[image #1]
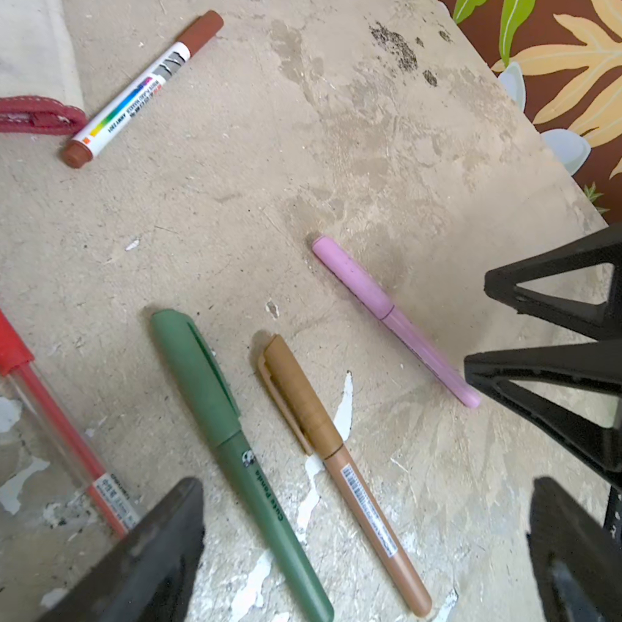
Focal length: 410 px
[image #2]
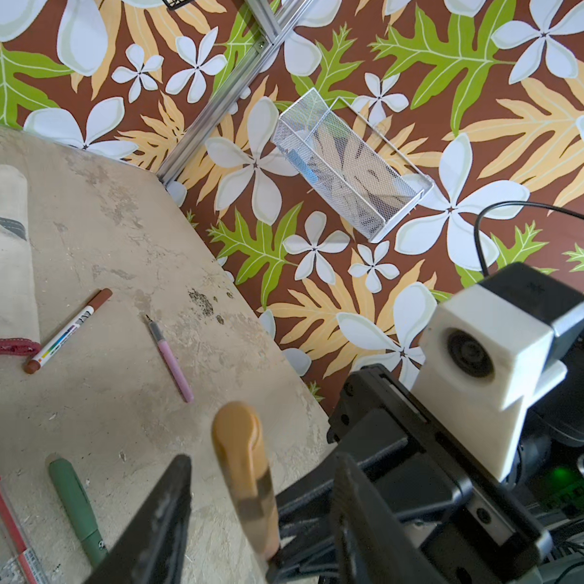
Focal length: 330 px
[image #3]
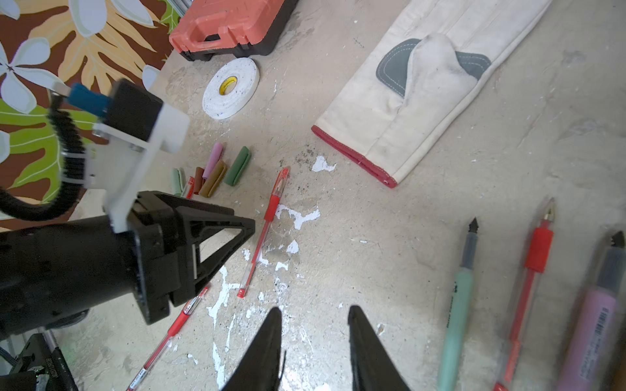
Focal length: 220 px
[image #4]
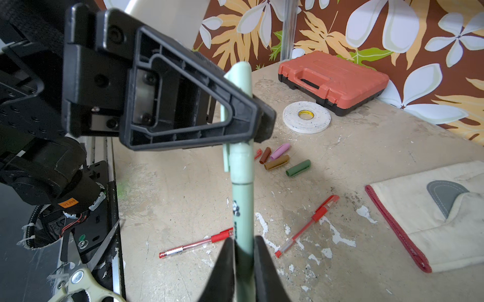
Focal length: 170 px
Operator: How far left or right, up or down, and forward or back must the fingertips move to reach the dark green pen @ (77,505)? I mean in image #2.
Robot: Looks like 13.6cm left, 15.7cm down and 9.1cm forward.
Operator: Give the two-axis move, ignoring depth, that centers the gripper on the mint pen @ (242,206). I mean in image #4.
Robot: 0.2cm right and 2.4cm up should do it.
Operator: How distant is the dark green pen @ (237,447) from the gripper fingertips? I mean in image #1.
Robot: I'd put it at 9.1cm.
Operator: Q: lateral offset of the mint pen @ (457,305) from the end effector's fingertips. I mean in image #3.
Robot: Maybe 10.9cm right.
